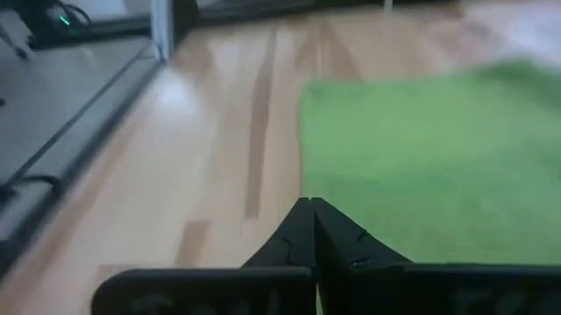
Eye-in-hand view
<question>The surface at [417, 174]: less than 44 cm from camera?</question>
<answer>yes</answer>
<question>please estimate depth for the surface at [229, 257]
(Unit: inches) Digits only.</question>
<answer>6.1</answer>
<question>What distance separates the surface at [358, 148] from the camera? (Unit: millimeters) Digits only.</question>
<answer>208</answer>
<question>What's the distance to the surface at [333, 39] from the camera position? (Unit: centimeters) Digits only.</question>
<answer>36.7</answer>
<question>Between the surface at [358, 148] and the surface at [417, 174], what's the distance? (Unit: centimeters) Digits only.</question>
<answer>4.5</answer>
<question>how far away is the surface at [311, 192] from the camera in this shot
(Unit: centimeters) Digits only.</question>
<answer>18.3</answer>
